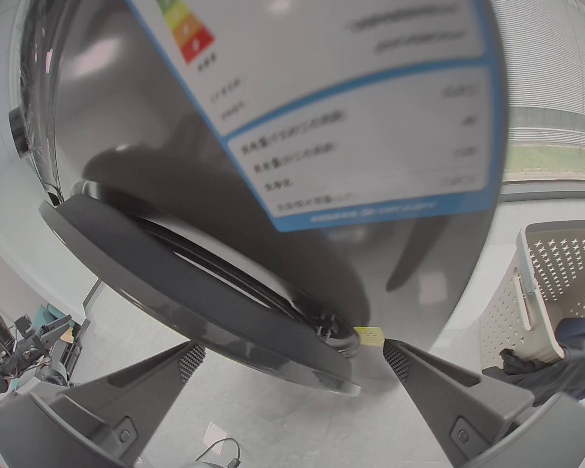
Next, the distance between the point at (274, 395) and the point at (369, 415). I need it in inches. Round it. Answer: I'd say 12 inches.
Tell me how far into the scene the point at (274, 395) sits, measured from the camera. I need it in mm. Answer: That's 508 millimetres.
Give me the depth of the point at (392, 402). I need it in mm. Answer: Estimated at 368 millimetres.
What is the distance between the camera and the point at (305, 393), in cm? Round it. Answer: Its depth is about 48 centimetres.
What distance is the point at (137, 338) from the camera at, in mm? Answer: Depth: 980 millimetres.
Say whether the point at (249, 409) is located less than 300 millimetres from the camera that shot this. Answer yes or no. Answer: no
